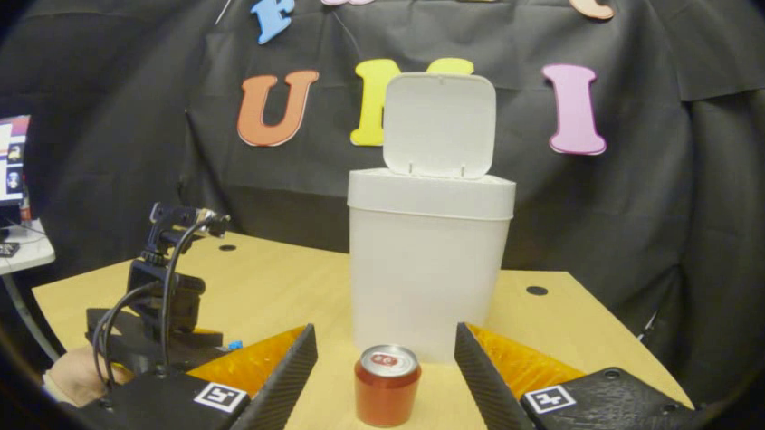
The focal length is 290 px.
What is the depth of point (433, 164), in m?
0.495
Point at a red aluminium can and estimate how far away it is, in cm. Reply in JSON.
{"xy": [389, 364], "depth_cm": 24.4}
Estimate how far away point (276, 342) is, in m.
0.118
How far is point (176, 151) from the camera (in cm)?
89.4
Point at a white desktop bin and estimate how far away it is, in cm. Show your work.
Position in the image: (429, 205)
Opposite edges: (350, 211), (508, 223)
Apparent size = √((508 − 350)² + (223 − 211)²) = 158 px
True size ≈ 18.4 cm
Distance = focal length × true size ÷ apparent size = 290 × 18.4 ÷ 158 = 33.8 cm
